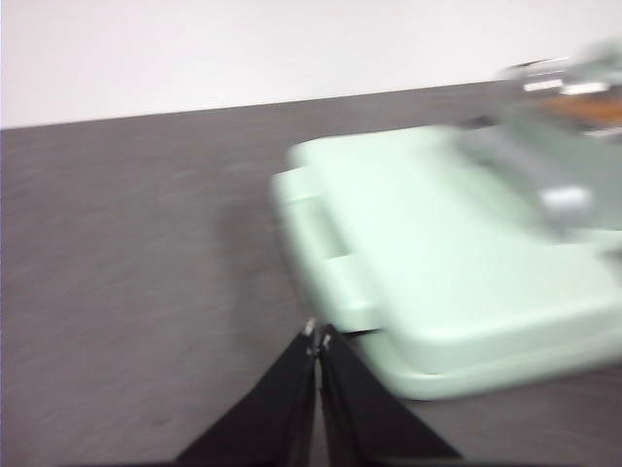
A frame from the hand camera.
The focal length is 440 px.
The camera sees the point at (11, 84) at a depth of 60.4 cm.
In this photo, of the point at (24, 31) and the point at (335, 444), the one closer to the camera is the point at (335, 444).
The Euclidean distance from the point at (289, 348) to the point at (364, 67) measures 71.0 cm.
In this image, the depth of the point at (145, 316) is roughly 35.8 cm.
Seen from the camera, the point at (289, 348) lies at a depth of 10.5 cm.
